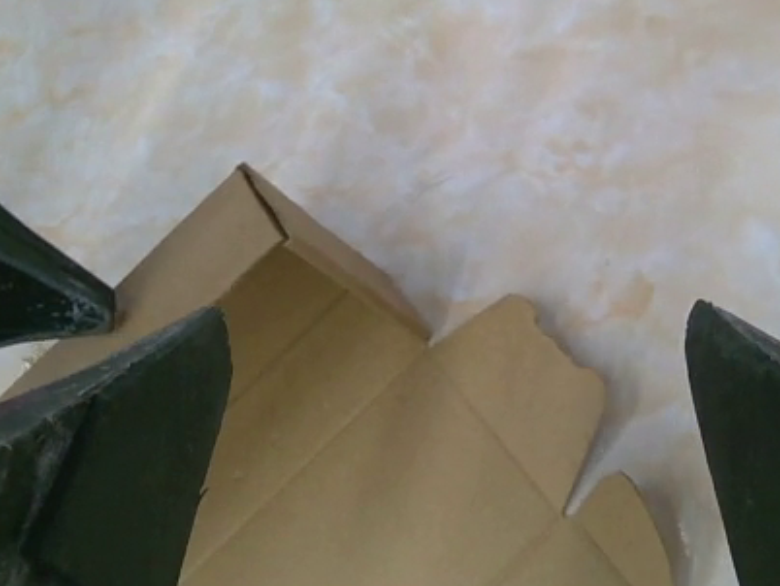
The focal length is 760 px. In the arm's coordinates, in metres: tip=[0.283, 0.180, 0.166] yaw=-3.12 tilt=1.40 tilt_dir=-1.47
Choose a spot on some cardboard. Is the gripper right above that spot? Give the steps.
Cardboard: at (387, 532)
Where the gripper would land: (627, 466)
Error right in the image ≈ -0.097 m
Error up in the image ≈ -0.018 m
Image right, in the arm's axes = (cos(yaw), sin(yaw)) = (cos(-3.12), sin(-3.12)) = (-1.000, -0.022)
Image up, in the arm's axes = (-sin(yaw), cos(yaw)) = (0.022, -1.000)
Move = error right × image right + error up × image up = -0.097 × (-1.000, -0.022) + (-0.018) × (0.022, -1.000) = (0.097, 0.020) m
New position = tip + move = (0.283, 0.180) + (0.097, 0.020) = (0.380, 0.200) m
Length of the move = √(0.097² + 0.020²) = 0.099 m
Lined up (within 0.02 m)? 0.099 ≥ 0.02, so no
